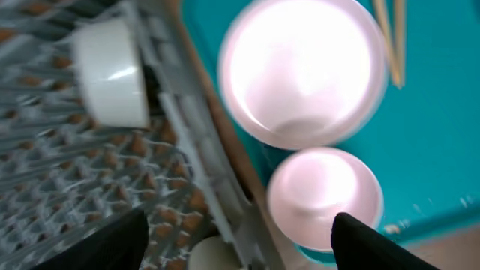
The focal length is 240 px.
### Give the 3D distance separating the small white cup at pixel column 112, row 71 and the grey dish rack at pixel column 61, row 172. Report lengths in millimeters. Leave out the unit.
254

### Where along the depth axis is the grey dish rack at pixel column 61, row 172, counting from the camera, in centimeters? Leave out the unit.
37

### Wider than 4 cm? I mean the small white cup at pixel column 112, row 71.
yes

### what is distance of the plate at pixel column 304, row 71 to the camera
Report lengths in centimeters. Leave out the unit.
30

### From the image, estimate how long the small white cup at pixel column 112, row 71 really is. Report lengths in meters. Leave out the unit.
0.10

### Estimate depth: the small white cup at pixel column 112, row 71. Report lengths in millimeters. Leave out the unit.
209

